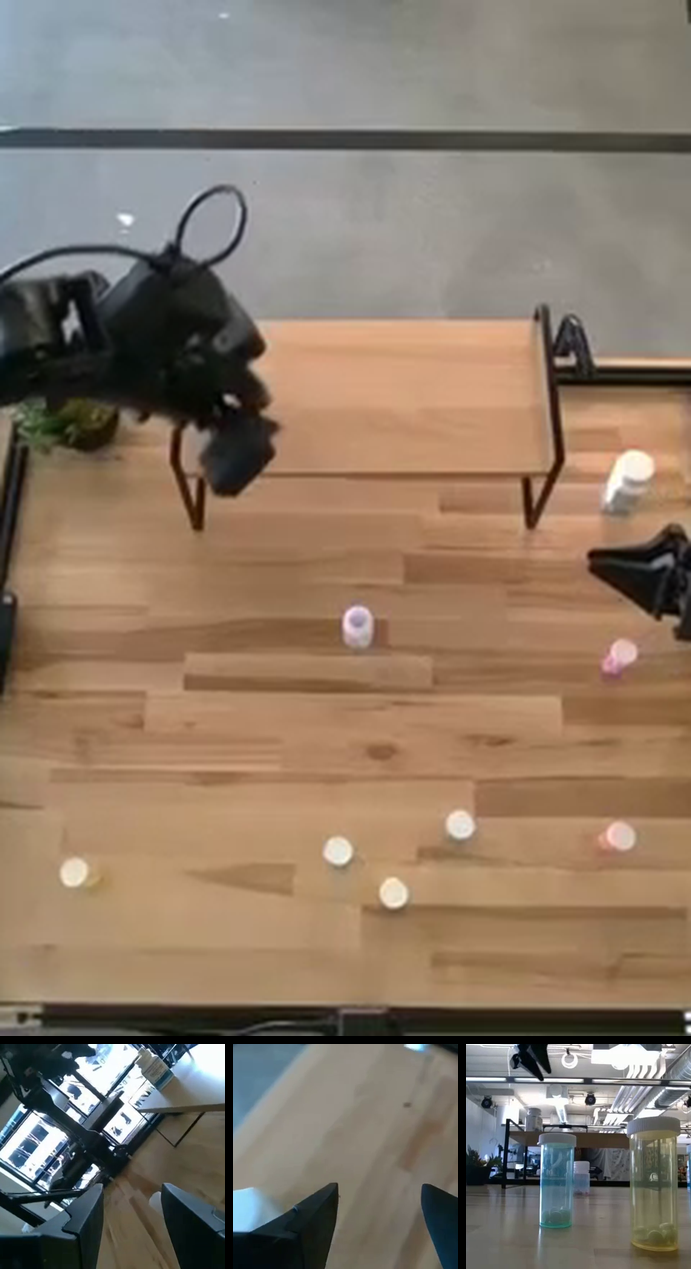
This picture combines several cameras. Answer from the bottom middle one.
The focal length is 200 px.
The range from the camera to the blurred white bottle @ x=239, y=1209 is 17.0 centimeters.
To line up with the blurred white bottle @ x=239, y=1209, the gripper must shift left.
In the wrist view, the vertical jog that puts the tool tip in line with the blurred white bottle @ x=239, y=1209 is 4.3 centimeters down.
